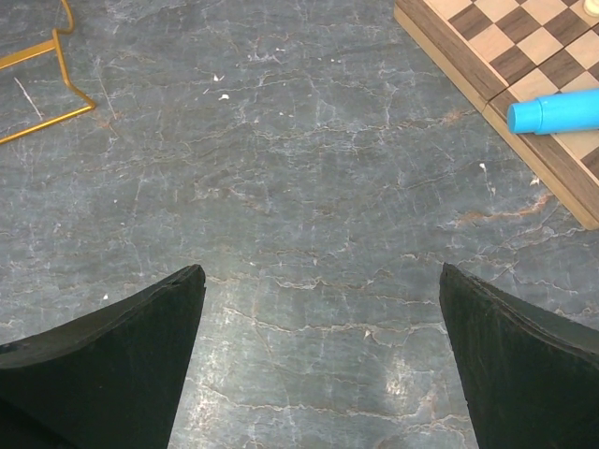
[INFO] sideways move to the chessboard @ (x=519, y=50): right: 18.0cm
[INFO] forward distance from fingertips along the approach axis to the chessboard @ (x=519, y=50): 27.5cm
